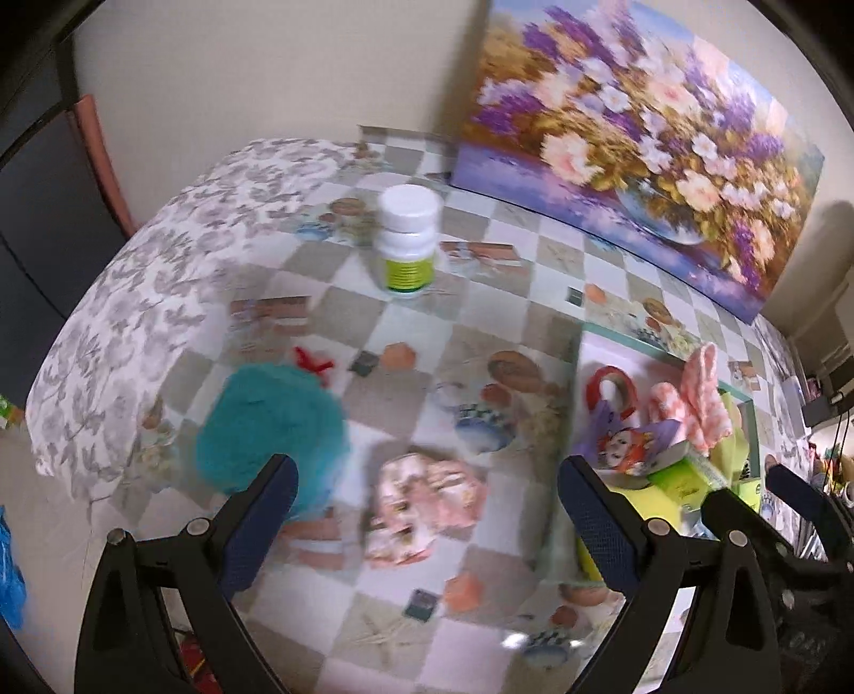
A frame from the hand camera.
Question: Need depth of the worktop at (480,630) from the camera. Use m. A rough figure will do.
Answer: 0.18 metres

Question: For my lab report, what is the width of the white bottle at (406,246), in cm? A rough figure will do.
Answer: 5 centimetres

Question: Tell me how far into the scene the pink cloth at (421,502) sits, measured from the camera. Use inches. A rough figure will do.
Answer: 8 inches

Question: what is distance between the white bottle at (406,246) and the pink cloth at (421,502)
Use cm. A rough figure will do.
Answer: 19 centimetres

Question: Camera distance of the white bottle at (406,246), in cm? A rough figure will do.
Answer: 25 centimetres

